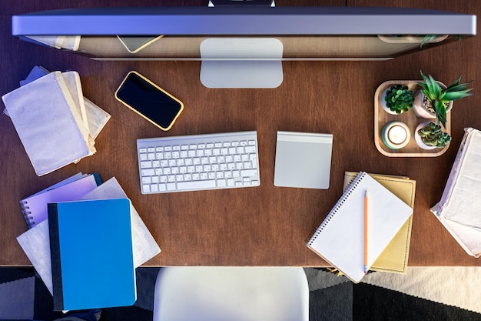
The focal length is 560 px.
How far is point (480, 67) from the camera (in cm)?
125.8
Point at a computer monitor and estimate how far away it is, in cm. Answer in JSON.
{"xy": [243, 36], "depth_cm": 95.5}
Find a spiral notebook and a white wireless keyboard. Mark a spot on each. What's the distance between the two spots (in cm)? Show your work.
Spiral notebook: pixel (351, 226), depth ≈ 122.3 cm
White wireless keyboard: pixel (198, 162), depth ≈ 125.7 cm
Offset across the image ≈ 36.7 cm
Depth offset = 125.7 - 122.3 = 3.4 cm
Distance = sqrt(offset across the image^2 + depth offset^2) = sqrt(36.7^2 + 3.4^2) = 36.9 cm
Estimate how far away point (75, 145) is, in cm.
122.8
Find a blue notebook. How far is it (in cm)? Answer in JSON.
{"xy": [91, 254], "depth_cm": 121.5}
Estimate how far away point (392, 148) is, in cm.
123.8
